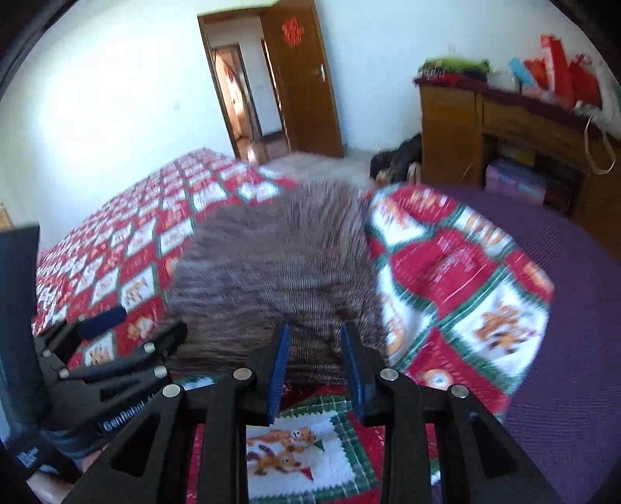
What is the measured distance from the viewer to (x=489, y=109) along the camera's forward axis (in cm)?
59.8

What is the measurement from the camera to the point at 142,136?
1623 millimetres

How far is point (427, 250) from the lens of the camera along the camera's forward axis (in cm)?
21.7

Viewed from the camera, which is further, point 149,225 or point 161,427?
point 149,225

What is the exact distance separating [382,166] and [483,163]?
76.8 cm

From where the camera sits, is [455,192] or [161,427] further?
[455,192]

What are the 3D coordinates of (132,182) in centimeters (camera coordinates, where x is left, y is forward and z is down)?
(181.6, 177.1, -85.0)

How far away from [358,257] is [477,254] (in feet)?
0.422

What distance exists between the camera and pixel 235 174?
576mm

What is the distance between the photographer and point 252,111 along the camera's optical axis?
11.443 feet

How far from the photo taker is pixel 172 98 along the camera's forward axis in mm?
1604

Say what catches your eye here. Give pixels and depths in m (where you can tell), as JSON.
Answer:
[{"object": "garment", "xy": [271, 271], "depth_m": 0.187}, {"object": "purple sheet", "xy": [562, 329]}, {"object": "quilt", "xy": [465, 271], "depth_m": 0.186}]

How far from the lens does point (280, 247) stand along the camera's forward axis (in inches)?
8.10

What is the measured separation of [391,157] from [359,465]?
1.645 meters

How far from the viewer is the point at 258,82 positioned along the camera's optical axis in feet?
10.651

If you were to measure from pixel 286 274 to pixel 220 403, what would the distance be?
0.429 feet

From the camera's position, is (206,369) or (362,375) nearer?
(362,375)

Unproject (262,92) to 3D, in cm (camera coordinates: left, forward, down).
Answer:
(91.3, 339.6, -316.0)
